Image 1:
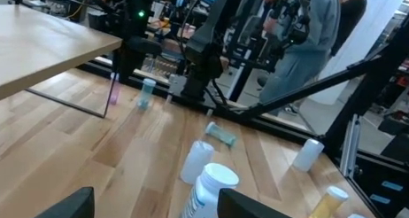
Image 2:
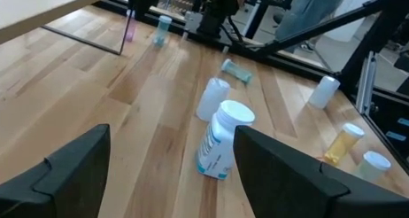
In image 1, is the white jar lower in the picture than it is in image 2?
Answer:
Yes.
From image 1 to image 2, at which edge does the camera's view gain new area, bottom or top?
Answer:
Bottom.
